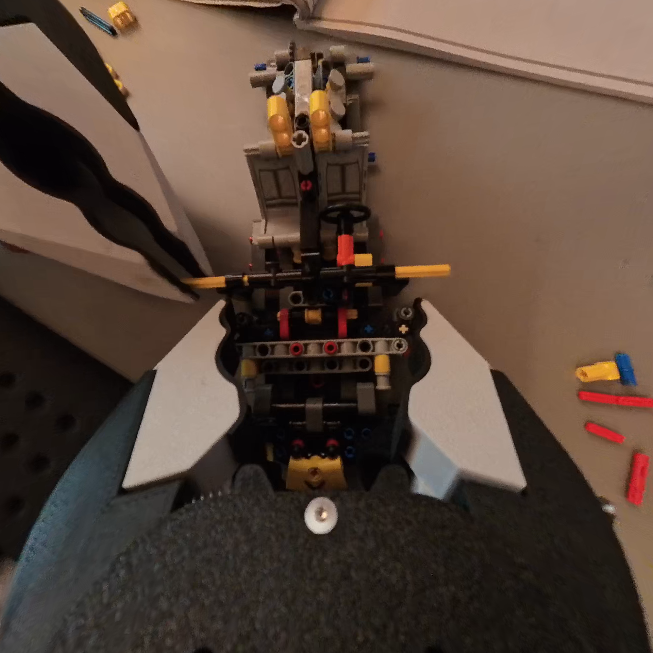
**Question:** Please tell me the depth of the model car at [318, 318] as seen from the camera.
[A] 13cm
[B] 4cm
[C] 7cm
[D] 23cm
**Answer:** [A] 13cm

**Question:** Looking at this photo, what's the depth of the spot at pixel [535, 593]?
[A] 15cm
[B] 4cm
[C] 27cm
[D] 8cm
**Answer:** [B] 4cm

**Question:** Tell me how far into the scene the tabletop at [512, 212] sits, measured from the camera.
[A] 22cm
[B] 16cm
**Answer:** [B] 16cm

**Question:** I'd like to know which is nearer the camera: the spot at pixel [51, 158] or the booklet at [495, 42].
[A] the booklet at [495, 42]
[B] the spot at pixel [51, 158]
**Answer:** [B] the spot at pixel [51, 158]

